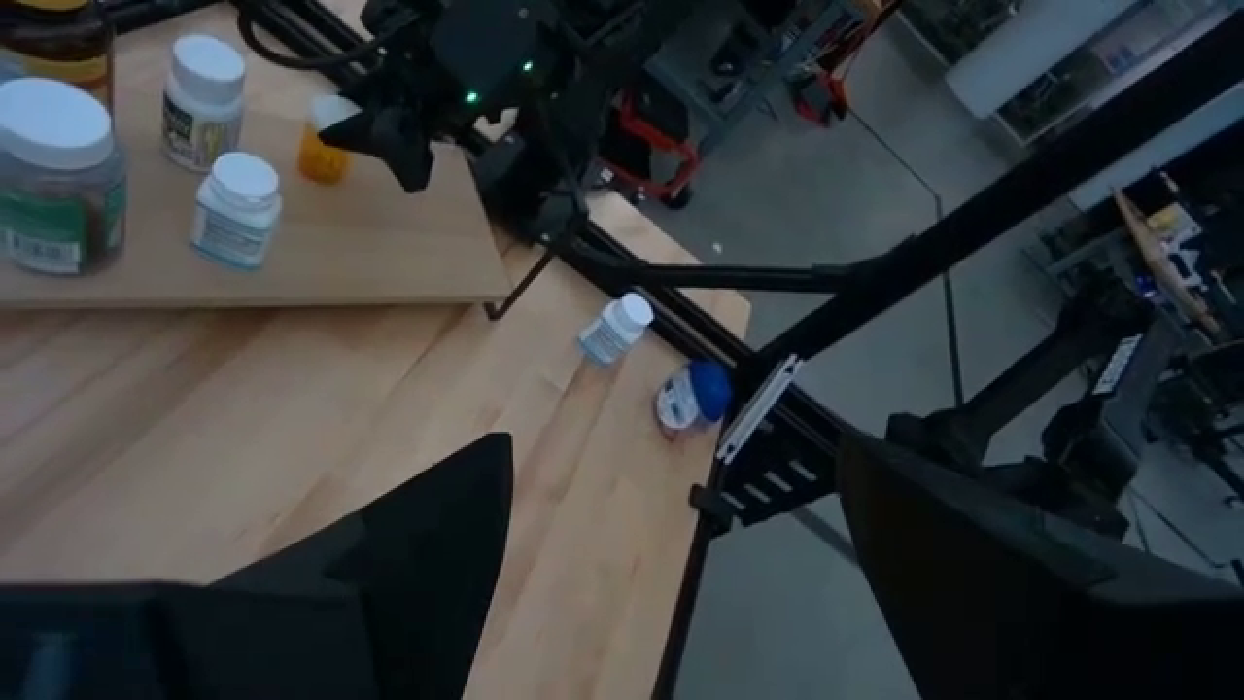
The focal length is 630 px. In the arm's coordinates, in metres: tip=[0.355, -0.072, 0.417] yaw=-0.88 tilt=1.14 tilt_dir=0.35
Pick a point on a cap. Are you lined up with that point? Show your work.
Cap: pixel (53, 119)
Spot straight below the gripper: below the image
Gap right in the image ~ -0.212 m
Gap up in the image ~ 0.260 m
Image right, in the arm's axes = (cos(yaw), sin(yaw)) = (cos(-0.88), sin(-0.88)) = (0.637, -0.771)
Image up, in the arm's axes = (-sin(yaw), cos(yaw)) = (0.771, 0.637)
Move = gap right * image right + gap up * image up = -0.212 * (0.637, -0.771) + 0.260 * (0.771, 0.637) = (0.065, 0.329) m
New position = tip + move = (0.355, -0.072) + (0.065, 0.329) = (0.420, 0.257) m
Length of the move = sqrt(0.065**2 + 0.329**2) = 0.335 m
Lined up (within 0.02 m)? 0.335 >= 0.02, so no
